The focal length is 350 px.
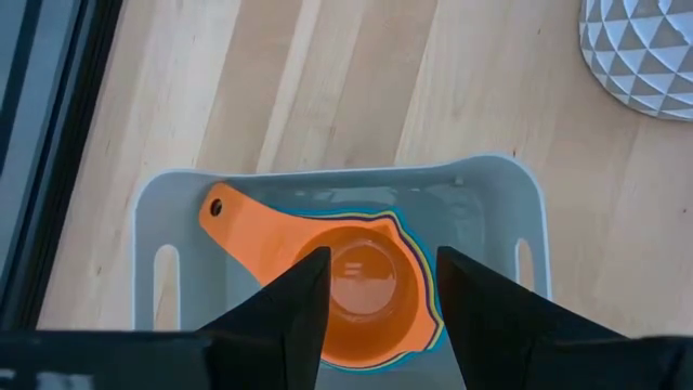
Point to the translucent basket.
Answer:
(520, 206)

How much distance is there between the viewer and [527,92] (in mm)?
226

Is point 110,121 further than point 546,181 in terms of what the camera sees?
Yes

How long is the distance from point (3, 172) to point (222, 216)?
0.21 m

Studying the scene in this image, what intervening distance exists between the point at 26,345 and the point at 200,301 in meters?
0.20

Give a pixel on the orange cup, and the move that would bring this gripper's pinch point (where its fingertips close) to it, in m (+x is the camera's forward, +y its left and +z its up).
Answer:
(357, 284), offset (0.065, 0.006, -0.024)

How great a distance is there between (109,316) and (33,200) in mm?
105

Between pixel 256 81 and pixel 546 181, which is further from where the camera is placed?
pixel 256 81

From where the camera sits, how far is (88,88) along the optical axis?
0.27 metres

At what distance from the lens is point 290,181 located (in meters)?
0.23

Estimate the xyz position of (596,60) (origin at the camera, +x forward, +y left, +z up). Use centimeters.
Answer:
(20.6, -14.7, 8.2)

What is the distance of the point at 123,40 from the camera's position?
0.898 ft

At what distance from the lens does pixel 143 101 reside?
26.9 centimetres

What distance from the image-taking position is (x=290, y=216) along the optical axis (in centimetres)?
17.8

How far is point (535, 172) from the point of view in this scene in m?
0.22

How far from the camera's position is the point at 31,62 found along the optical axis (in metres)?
0.27

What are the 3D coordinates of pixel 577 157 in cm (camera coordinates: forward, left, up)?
(21.9, -14.4, 2.6)

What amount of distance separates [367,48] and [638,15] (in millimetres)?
148

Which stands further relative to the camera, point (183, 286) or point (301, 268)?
point (183, 286)
